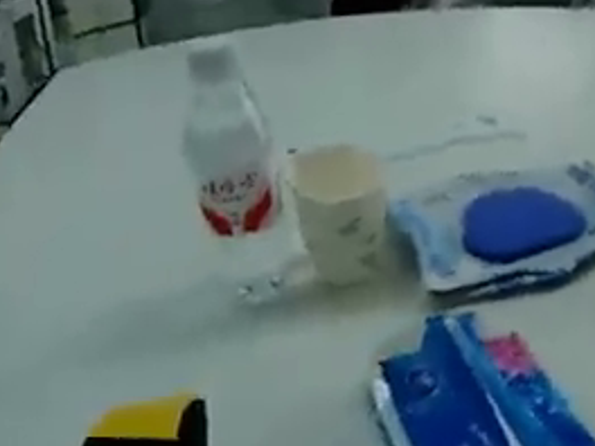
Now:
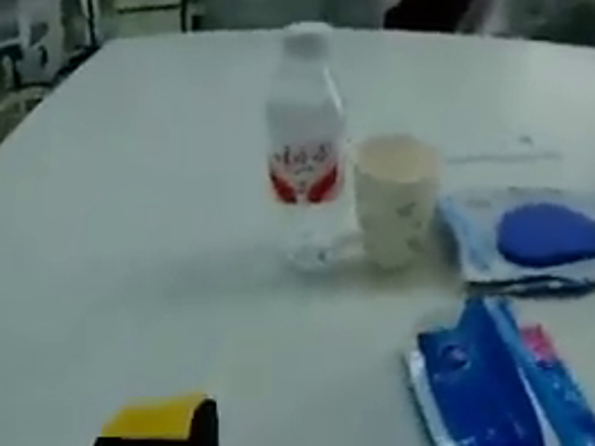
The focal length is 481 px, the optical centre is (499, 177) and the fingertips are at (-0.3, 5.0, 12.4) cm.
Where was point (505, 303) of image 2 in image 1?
[467, 319]
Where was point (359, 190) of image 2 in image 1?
[300, 210]
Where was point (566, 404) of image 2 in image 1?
[551, 419]
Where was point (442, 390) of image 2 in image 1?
[412, 422]
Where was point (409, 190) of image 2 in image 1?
[349, 207]
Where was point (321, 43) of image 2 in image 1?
[230, 62]
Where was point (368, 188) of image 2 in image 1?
[307, 209]
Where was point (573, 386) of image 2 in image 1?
[557, 396]
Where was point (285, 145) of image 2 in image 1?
[209, 176]
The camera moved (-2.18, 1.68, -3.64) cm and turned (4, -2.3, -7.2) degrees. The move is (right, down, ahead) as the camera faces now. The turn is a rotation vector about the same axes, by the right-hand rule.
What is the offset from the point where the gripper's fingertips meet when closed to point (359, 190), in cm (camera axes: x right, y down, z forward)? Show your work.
Match in image 1: (300, 210)
Lens distortion: too large to triangulate
Depth ~ 33.8 cm
Right of the camera ~ -10.1 cm
Down from the camera ~ 0.9 cm
Offset = (right, down, depth) - fingertips = (-10.1, 0.9, 33.8) - (-0.3, 5.0, 12.4) = (-9.8, -4.1, 21.4) cm
Is that point where the fingertips would close? no
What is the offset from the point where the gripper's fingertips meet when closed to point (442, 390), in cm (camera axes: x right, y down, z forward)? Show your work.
Match in image 1: (412, 422)
Lens distortion: too large to triangulate
Depth ~ 25.8 cm
Right of the camera ~ -3.3 cm
Down from the camera ~ 12.3 cm
Offset = (right, down, depth) - fingertips = (-3.3, 12.3, 25.8) - (-0.3, 5.0, 12.4) = (-3.0, 7.3, 13.4) cm
Is that point where the fingertips would close? no
